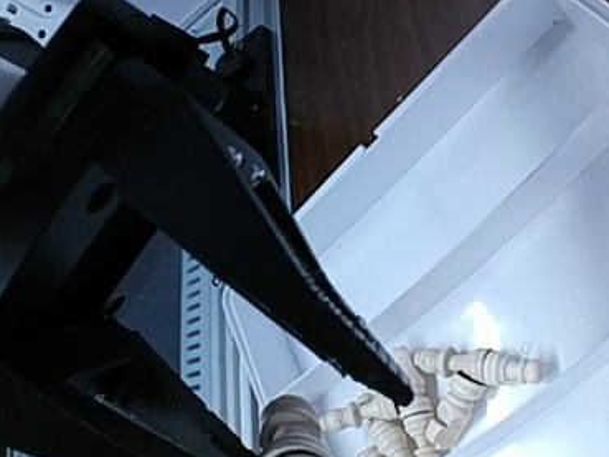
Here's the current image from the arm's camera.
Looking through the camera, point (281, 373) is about 12.8in away.
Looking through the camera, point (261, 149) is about 16.7in away.
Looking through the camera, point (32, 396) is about 3.9in away.
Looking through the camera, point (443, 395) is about 10.2in away.
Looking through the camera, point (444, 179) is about 12.1in away.
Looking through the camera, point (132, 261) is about 5.4in away.
